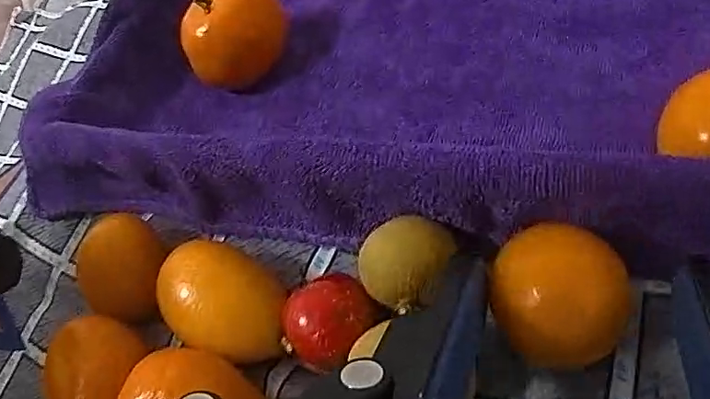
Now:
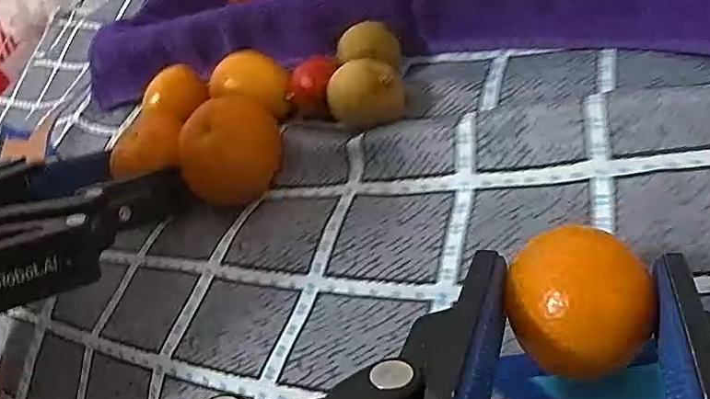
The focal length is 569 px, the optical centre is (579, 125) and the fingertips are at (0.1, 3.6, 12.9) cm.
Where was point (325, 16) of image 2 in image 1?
[341, 193]
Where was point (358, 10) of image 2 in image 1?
[397, 200]
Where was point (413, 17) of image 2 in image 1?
[491, 221]
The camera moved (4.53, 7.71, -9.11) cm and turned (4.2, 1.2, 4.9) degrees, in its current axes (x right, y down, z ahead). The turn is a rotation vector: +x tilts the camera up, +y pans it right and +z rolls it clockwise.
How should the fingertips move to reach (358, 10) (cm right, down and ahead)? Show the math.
Same point in image 1: (397, 200)
Lens distortion: large, but it has little effect on this depth
Without the rotation = (397, 200) rotated by (-4.2, -1.2, -4.9) degrees = (390, 260)
Disparity in y = 260 - 10 = 250 px
Pixels from centre = 260 - 125 = 135 px
Depth = (focal length * move down - pixels from centre * move ahead) / disparity = (569 * 7.71 - 135 * (-9.11)) / 250 = (4386.99 - (-1229.85)) / 250 = 5616.84 / 250 = 22.5 cm
Right of the camera ≈ -9.4 cm
Down from the camera ≈ -4.9 cm
From the fingertips = (right, down, depth) - fingertips = (-9.4, -4.9, 22.5) - (0.1, 3.6, 12.9) = (-9.5, -8.5, 9.6) cm
If I closed now, would that point be between the fingertips? no
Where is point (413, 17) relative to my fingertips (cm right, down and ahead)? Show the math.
Same point in image 1: (491, 221)
Lens distortion: small
Without the rotation = (491, 221) rotated by (-4.2, -1.2, -4.9) degrees = (488, 273)
Disparity in y = 273 - 17 = 256 px
Pixels from centre = 273 - 125 = 148 px
Depth = (focal length * move down - pixels from centre * move ahead) / disparity = (569 * 7.71 - 148 * (-9.11)) / 256 = (4386.99 - (-1348.28)) / 256 = 5735.27 / 256 = 22.4 cm
Right of the camera ≈ -6.9 cm
Down from the camera ≈ -4.4 cm
From the fingertips = (right, down, depth) - fingertips = (-6.9, -4.4, 22.4) - (0.1, 3.6, 12.9) = (-7.0, -8.0, 9.5) cm
If I closed now, would that point be between the fingertips? no
